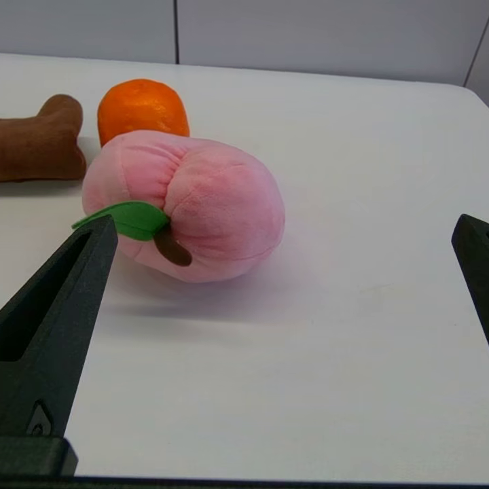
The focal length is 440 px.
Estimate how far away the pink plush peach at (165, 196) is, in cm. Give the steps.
Physical span ≈ 11.0 cm
Opposite edges: (89, 167), (279, 241)
Span in pixels = √((279 - 89)² + (241 - 167)²) = 204 px
Distance from the camera = focal length · physical span / span in pixels = 440 · 11.0 / 204 = 23.7 cm
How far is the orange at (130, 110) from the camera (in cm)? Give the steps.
Physical span ≈ 6.6 cm
Opposite edges: (97, 114), (182, 105)
Span in pixels = √((182 - 97)² + (114 - 105)²) = 85 px
Distance from the camera = focal length · physical span / span in pixels = 440 · 6.6 / 85 = 34.2 cm
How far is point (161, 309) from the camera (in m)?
0.26
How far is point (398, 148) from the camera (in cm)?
42.9
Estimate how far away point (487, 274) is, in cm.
10.6
